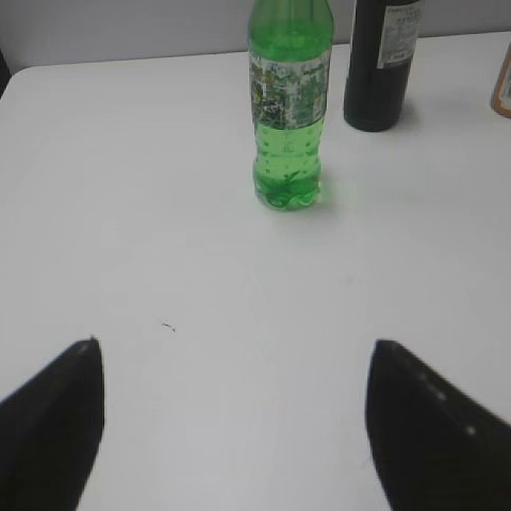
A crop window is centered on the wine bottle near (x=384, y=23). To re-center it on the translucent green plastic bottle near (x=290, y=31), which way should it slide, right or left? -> left
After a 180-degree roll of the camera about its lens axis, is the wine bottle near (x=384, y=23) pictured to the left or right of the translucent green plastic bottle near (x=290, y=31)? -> left
